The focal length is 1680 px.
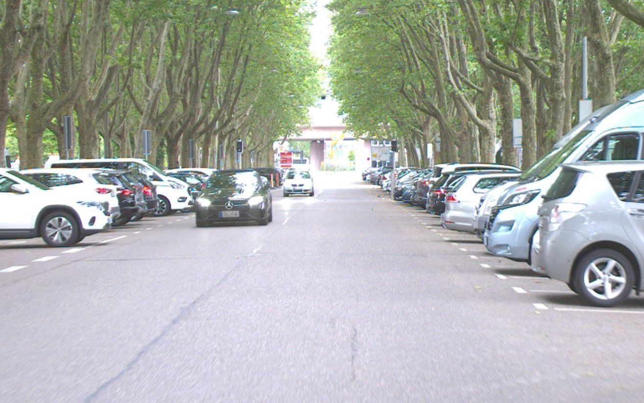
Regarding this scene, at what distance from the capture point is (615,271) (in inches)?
712

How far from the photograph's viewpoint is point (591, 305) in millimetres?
18442

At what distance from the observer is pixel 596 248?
711 inches

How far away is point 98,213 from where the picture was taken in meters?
32.8

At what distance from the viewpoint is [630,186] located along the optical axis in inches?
720

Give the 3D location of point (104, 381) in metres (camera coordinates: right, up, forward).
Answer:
(-1.56, -1.28, 12.16)

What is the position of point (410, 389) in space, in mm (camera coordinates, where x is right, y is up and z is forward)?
(619, -1303, 11748)

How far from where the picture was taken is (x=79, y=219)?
1290 inches

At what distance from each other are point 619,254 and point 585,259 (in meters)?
0.37

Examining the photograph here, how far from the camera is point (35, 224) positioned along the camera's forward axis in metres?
32.8

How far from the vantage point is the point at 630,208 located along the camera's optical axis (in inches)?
712

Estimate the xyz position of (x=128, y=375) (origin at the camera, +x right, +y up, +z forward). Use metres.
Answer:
(-1.41, -1.26, 12.31)

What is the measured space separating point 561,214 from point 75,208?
1628 cm

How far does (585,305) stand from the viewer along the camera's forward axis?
721 inches
